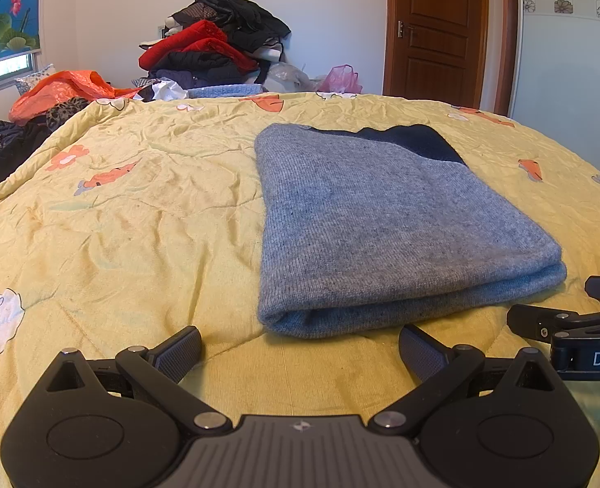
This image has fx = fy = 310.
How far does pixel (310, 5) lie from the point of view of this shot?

approx. 1.77 meters

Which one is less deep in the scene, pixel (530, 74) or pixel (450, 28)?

pixel (530, 74)

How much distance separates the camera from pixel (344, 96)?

approx. 0.68 meters

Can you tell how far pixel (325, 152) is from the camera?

approx. 0.23 meters

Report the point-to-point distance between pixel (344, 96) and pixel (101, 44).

approx. 2.51 meters

